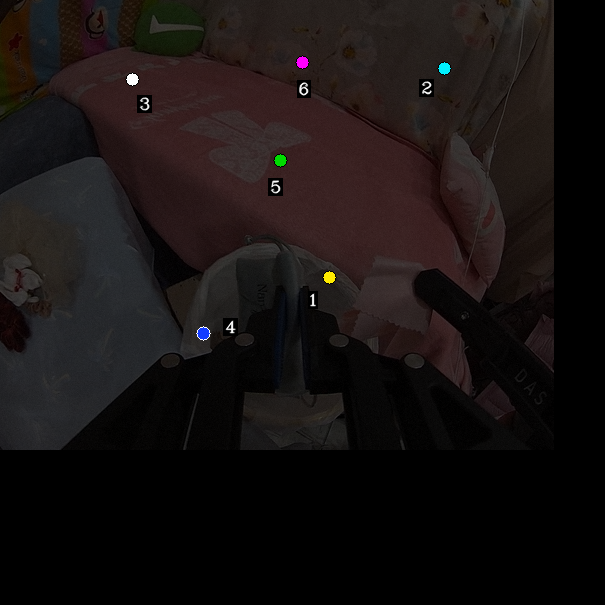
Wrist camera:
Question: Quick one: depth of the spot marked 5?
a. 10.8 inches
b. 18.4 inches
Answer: b

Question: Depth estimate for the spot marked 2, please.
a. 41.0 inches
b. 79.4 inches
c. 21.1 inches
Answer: c

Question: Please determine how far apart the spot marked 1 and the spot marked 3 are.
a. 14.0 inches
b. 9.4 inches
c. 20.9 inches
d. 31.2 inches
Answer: d

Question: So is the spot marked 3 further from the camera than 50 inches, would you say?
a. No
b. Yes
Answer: a

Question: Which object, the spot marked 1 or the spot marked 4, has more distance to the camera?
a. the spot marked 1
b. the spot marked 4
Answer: a

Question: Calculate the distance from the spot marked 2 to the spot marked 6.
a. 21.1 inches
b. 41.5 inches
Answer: a

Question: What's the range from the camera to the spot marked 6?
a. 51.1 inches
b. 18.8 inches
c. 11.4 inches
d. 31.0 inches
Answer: d

